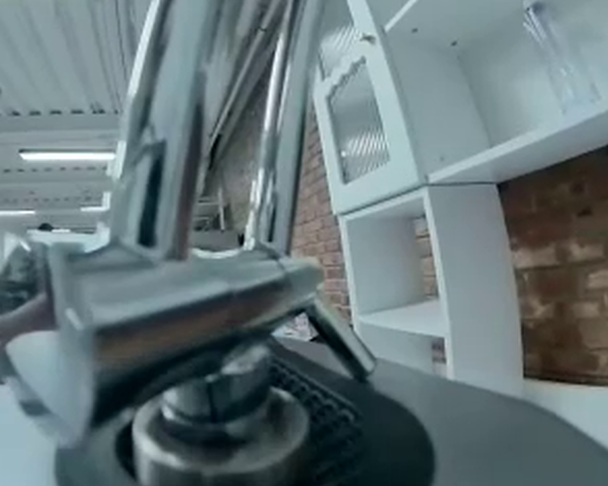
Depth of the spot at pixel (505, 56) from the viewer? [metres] Looks like 0.535 metres.
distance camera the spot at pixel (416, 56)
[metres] Looks like 0.559 metres.
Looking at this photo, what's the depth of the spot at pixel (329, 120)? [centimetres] The spot at pixel (329, 120) sits about 73.8 centimetres away.
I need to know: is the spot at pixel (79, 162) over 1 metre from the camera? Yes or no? yes
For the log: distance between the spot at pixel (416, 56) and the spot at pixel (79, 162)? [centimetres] Estimated: 388.2 centimetres.
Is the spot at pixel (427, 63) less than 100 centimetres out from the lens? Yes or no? yes
